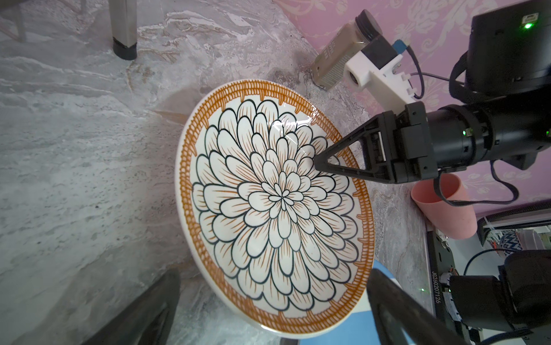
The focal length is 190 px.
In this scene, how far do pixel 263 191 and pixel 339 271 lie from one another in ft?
0.316

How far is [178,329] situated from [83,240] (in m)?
0.075

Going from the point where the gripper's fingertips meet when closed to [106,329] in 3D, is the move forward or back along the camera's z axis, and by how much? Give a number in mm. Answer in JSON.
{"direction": "back", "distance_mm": 35}

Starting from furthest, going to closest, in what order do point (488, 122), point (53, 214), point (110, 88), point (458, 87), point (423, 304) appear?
point (423, 304), point (458, 87), point (488, 122), point (110, 88), point (53, 214)

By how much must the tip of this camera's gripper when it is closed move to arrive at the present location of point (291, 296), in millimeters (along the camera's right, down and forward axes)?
(14, 38, 50)

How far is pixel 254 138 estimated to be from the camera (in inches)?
7.75

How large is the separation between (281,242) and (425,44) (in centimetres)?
44.7

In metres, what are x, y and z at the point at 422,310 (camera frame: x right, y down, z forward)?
(0.053, 0.047, 0.068)

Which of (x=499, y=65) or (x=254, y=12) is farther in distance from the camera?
(x=254, y=12)

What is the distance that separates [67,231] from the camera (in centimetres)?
10.9

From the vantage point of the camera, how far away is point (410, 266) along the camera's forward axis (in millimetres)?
292

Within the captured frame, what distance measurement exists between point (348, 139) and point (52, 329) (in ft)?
0.805

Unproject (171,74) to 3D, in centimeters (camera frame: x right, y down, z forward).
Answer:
(-9.7, -8.3, 18.3)

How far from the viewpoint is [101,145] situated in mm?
132

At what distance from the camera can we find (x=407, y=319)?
6.9cm

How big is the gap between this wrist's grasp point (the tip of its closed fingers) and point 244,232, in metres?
0.069

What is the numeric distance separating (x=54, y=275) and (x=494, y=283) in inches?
18.17

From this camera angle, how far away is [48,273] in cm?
10.0

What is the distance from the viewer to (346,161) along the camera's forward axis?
235 mm

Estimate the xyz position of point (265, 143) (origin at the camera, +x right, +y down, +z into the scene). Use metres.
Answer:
(-0.008, -0.025, 0.206)

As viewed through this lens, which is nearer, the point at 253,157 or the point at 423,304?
the point at 253,157

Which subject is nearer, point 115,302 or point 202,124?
point 115,302

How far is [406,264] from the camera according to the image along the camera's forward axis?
28.9 cm

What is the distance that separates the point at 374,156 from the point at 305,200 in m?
0.084

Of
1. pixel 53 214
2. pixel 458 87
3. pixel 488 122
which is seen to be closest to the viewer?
pixel 53 214

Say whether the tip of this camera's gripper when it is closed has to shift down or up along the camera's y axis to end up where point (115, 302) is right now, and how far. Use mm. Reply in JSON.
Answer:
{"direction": "down", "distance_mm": 20}

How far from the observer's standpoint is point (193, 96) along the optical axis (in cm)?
18.8
